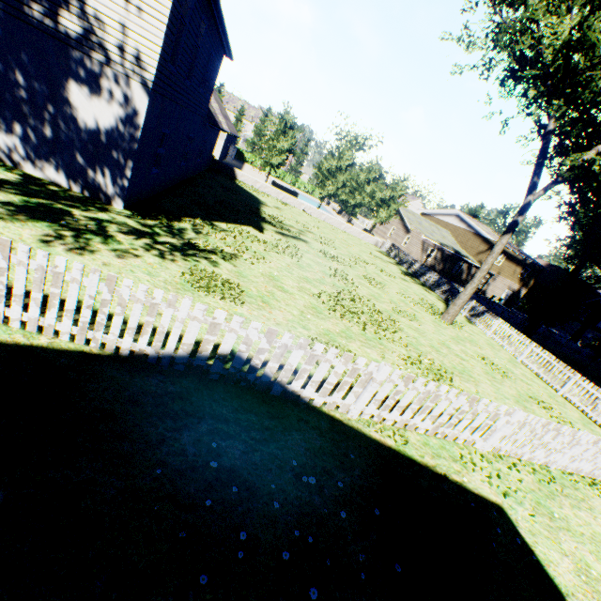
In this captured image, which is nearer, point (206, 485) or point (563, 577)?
point (206, 485)

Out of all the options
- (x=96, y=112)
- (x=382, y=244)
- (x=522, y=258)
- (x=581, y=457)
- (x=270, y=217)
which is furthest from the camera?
(x=522, y=258)

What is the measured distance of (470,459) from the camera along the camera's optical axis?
6.32m

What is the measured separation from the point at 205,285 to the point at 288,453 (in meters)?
4.64

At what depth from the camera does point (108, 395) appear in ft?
12.7

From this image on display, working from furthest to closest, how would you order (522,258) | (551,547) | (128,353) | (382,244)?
(522,258) > (382,244) > (551,547) > (128,353)

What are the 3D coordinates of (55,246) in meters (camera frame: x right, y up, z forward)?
(-5.01, 1.11, 6.16)

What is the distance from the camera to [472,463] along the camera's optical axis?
20.4ft

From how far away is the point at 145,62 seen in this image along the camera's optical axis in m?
7.91

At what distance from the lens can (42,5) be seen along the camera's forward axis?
7184mm

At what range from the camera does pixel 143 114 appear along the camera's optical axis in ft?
27.6

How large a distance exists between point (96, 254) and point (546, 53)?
1645cm

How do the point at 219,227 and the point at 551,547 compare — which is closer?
the point at 551,547

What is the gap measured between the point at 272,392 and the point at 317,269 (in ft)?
31.2

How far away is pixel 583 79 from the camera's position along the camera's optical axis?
1273 cm

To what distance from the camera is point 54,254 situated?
590cm

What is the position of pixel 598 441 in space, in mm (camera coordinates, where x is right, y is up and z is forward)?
(7286, -3454, 7344)

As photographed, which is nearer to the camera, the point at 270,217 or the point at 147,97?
the point at 147,97

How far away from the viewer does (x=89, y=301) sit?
13.2 feet

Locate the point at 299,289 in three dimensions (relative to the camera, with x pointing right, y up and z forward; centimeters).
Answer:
(-5, 38, 1052)

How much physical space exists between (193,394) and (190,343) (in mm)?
776

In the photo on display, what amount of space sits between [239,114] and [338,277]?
232 feet

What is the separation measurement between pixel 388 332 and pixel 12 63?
13.1 meters
